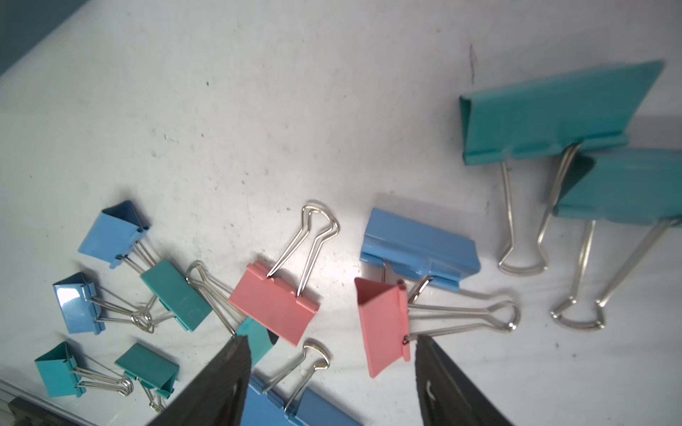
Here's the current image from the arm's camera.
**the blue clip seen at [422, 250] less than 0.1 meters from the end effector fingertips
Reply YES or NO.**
YES

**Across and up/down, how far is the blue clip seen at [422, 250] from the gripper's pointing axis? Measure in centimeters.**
Right by 4.1 centimeters; up by 2.4 centimeters

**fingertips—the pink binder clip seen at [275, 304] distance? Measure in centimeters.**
About 6.2 centimeters

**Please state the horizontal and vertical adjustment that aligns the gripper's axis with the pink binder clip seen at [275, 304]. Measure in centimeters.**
Left by 3.5 centimeters; down by 2.4 centimeters

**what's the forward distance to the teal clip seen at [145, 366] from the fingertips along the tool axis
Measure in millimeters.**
About 68 millimeters

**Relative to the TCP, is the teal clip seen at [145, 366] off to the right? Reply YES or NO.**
NO

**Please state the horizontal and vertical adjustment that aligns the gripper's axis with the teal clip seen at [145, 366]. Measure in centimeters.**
Left by 16.6 centimeters; down by 11.9 centimeters

